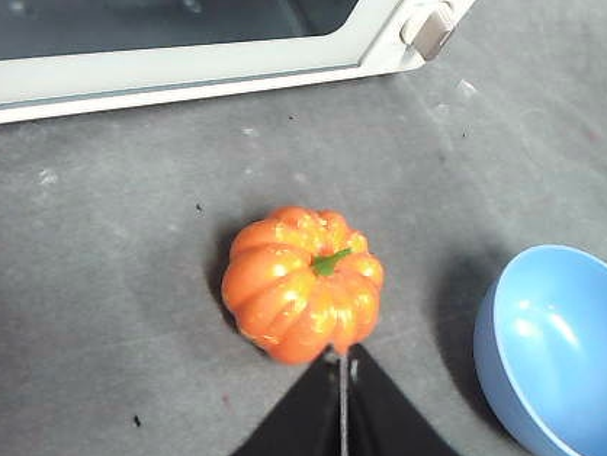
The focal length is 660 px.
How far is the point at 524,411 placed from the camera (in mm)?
339

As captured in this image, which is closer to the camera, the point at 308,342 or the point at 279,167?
the point at 308,342

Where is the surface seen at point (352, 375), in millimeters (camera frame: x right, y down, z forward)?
(8, 24, 106)

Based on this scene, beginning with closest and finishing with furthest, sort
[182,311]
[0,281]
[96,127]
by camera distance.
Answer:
[0,281] → [182,311] → [96,127]

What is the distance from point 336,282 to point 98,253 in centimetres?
12.2

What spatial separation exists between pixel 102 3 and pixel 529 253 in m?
0.292

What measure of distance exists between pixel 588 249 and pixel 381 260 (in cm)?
18.9

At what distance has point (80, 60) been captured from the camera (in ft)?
1.063

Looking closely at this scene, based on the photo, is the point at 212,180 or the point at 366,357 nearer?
the point at 366,357

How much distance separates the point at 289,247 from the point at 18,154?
15.0cm

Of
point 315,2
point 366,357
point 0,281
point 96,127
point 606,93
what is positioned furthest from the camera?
point 606,93

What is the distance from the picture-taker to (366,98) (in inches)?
18.82

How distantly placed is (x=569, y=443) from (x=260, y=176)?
0.798 feet

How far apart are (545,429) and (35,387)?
0.244m

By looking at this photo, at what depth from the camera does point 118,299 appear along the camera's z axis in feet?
1.109

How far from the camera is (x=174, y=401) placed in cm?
32.5

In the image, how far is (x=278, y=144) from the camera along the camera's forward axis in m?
0.425

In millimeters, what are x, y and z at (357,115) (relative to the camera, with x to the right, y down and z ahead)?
(39, -81, 466)

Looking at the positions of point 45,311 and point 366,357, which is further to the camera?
point 45,311

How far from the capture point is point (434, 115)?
0.500 metres

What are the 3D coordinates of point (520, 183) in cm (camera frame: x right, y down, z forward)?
(16.8, -3.4, 50.0)

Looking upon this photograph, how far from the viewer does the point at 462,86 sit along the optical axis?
1.738ft

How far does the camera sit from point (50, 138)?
0.365 metres
